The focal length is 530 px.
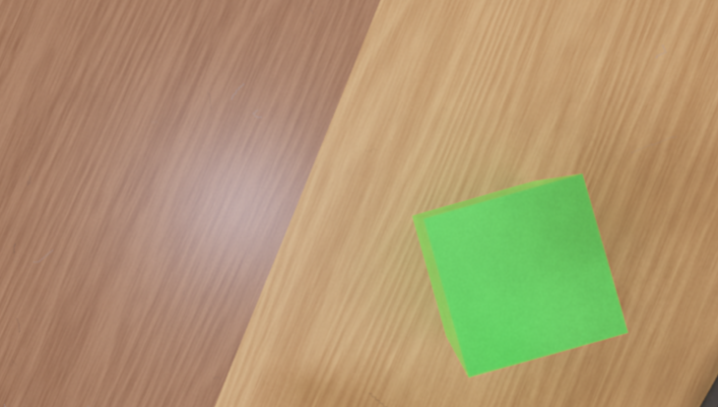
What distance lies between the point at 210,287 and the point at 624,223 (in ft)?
0.457

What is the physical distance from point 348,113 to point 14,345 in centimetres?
13.6

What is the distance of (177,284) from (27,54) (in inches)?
3.63

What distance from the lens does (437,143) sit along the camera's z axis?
0.176 metres

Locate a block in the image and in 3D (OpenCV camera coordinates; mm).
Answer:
(520, 273), at (41, 18, 134)

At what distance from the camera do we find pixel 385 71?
177 mm

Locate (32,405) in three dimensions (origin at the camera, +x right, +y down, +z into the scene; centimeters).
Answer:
(-10.9, 6.8, 18.0)

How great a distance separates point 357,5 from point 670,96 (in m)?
0.108

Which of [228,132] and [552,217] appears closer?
[552,217]

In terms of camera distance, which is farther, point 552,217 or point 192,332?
point 192,332

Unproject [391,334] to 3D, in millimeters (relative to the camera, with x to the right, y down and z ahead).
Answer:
(11, 43, 176)

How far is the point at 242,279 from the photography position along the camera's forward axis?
7.02 inches

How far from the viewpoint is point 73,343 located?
0.590 feet

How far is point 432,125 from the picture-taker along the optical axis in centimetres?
17.6

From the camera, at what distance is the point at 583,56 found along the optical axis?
175mm

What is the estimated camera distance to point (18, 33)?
18.1cm

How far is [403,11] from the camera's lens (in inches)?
6.96
